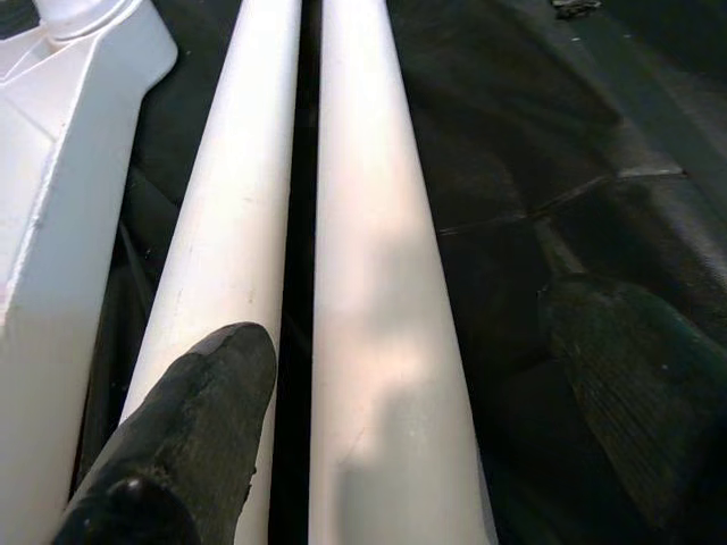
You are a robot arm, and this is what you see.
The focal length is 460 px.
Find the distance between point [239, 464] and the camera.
The depth is 0.074 m.
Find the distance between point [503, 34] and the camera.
The depth is 0.250 m.
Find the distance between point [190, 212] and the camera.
The depth is 0.168 m.
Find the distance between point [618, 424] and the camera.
The depth is 0.071 m.
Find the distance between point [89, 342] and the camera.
The depth is 0.176 m.
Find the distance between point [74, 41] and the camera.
The depth is 0.252 m.
